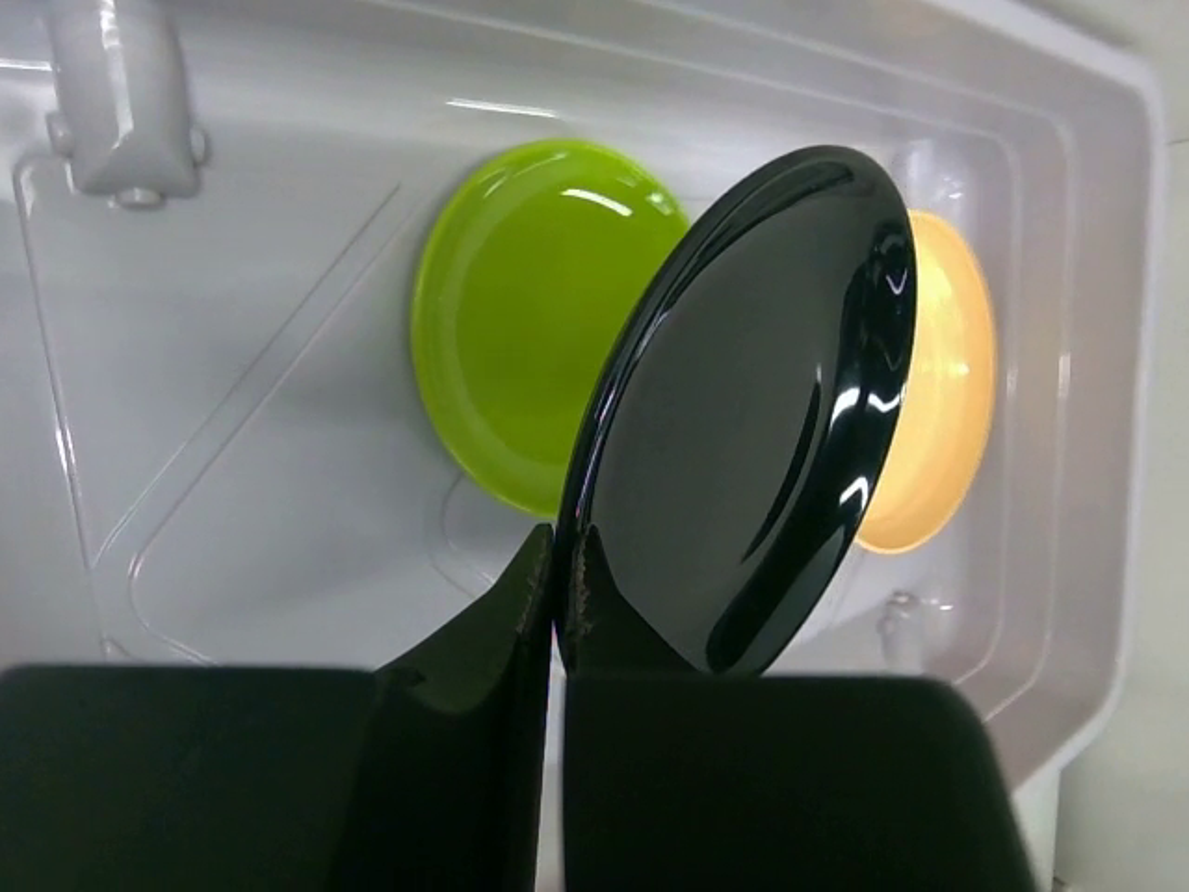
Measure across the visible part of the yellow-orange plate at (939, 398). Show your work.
Physical size ~ 19.2 cm
Opposite edges: (913, 549), (964, 241)
Size in the image = sqrt((964 - 913)**2 + (549 - 241)**2) = 312 px
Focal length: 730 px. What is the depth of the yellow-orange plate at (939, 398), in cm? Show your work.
Depth = focal length * physical size / size in the image = 730 * 19.2 / 312 = 44.9 cm
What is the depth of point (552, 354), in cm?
29.2
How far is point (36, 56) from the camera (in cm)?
18.9
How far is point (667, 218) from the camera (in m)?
0.313
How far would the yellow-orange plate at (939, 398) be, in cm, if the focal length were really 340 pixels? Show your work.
Depth = focal length * physical size / size in the image = 340 * 19.2 / 312 = 20.9 cm
